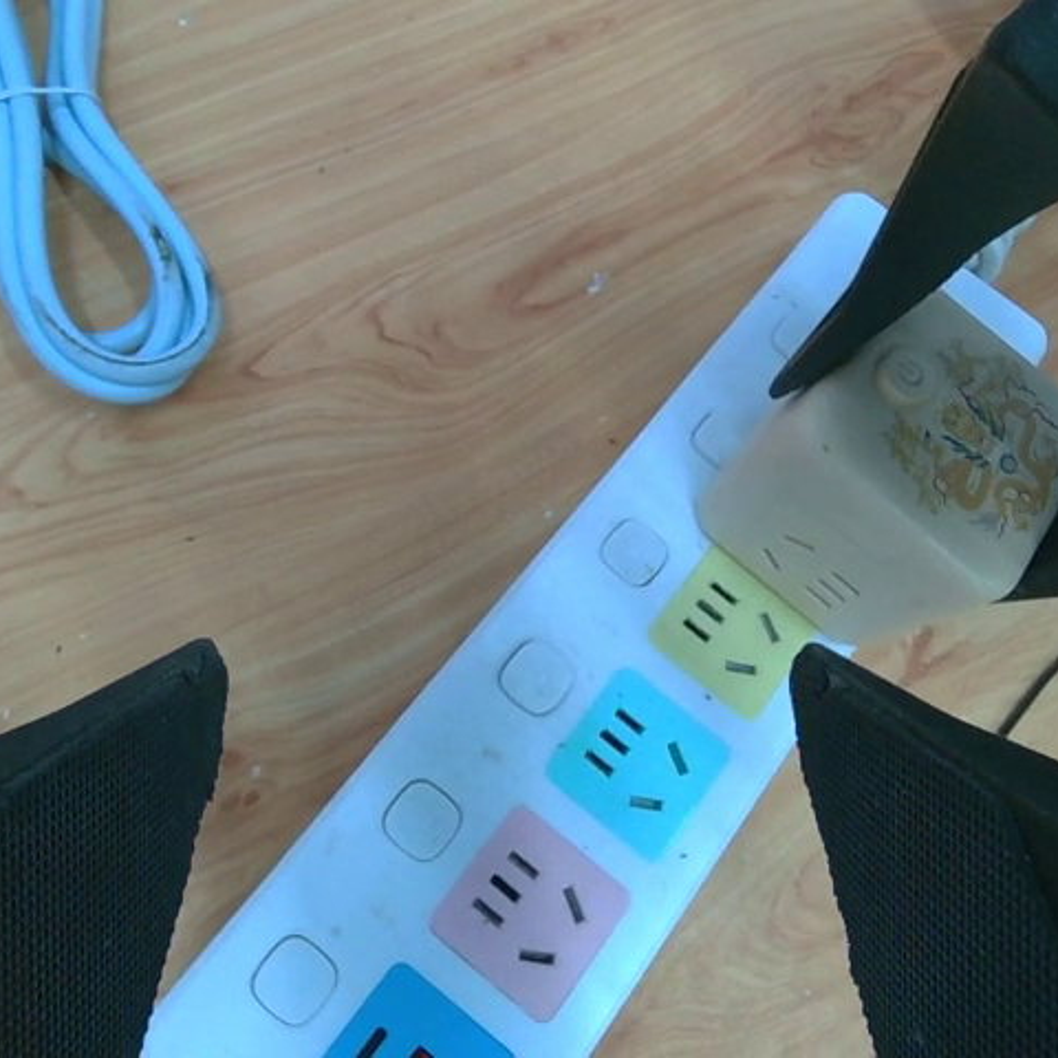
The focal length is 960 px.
Query: If the photo were rotated 180 degrees, which side would the beige cube plug located at (889, 494) end up on, right or left?
Result: Left.
Query: Which side of the beige cube plug located at (889, 494), right or left as the camera sees it, would you poke so that it slides farther from the white power strip located at (452, 926)?
Result: Left.
